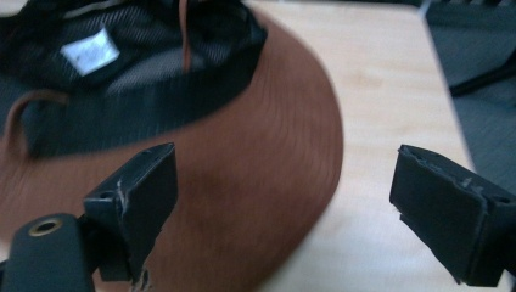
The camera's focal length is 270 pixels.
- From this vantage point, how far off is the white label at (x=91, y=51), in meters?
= 0.250
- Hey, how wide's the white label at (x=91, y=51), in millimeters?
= 42
